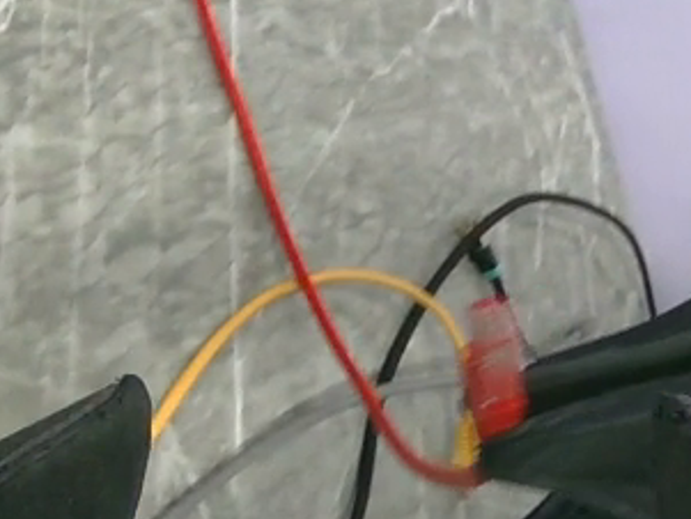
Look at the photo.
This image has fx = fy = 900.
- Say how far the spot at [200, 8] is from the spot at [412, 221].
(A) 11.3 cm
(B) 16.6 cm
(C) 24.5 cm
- B
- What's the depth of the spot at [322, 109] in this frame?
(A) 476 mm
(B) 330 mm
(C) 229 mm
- A
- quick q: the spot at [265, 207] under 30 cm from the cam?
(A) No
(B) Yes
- A
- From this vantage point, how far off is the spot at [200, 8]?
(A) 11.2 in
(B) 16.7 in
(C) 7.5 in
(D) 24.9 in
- B
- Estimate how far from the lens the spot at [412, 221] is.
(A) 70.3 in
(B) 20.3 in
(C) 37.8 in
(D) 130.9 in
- B
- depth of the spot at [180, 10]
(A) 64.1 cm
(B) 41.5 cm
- B
